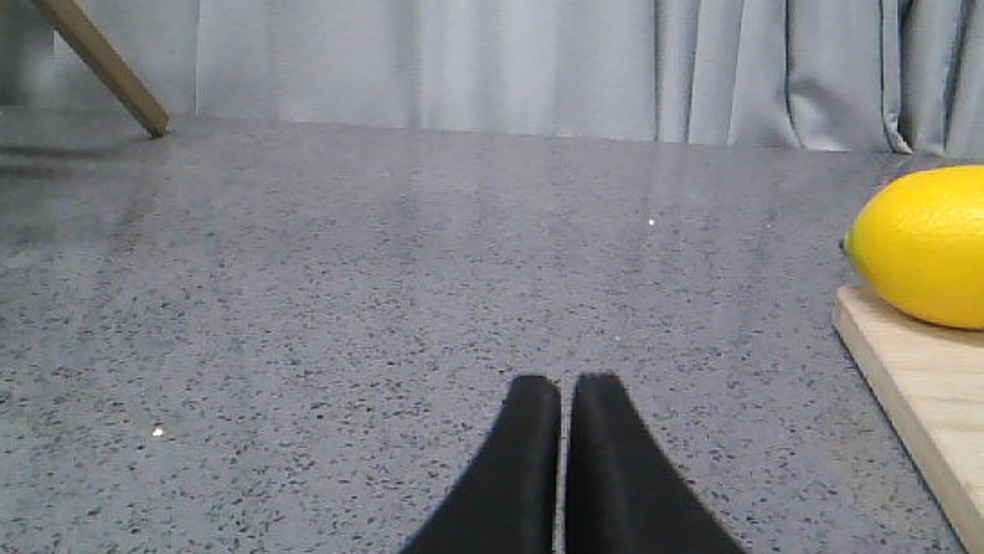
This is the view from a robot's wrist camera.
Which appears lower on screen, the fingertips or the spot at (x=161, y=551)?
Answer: the spot at (x=161, y=551)
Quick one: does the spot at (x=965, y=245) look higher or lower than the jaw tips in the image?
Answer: higher
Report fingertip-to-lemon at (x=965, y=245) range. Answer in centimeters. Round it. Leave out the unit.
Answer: 27
